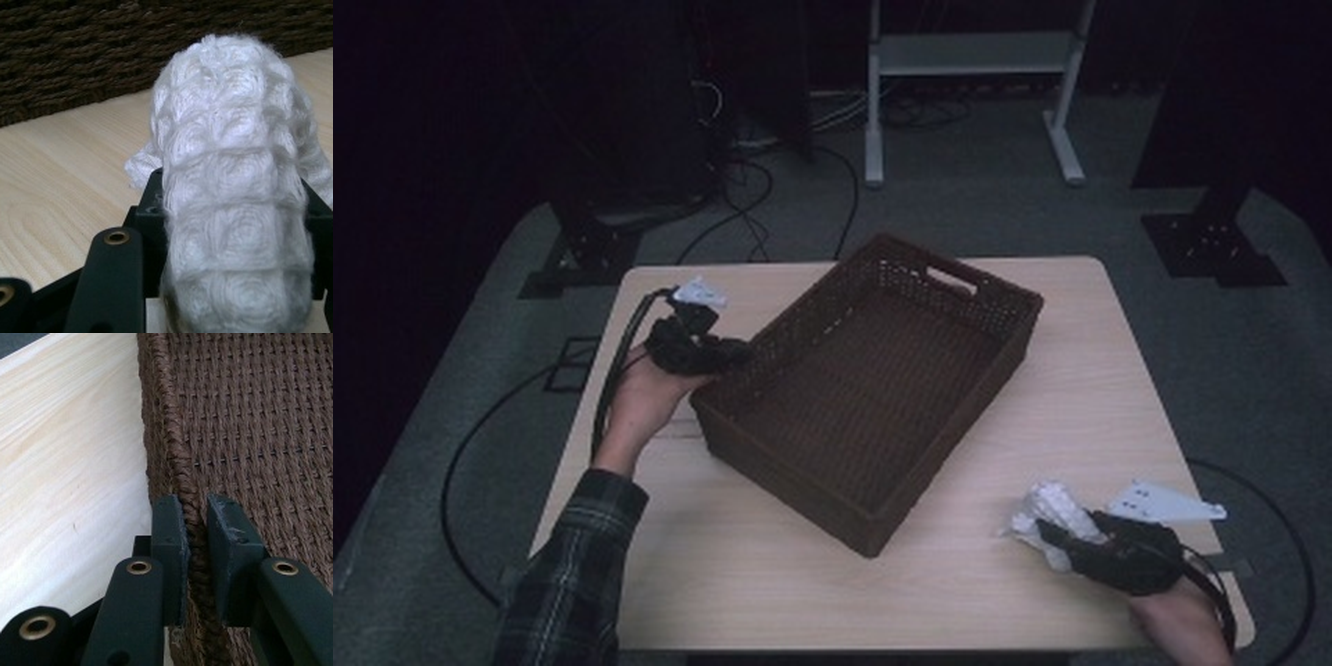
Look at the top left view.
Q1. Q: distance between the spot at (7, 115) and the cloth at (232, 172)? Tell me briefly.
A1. Approximately 20.7 cm.

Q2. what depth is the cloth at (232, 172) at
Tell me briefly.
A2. I'd say 6.4 cm.

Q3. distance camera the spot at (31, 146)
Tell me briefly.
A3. About 21.5 cm.

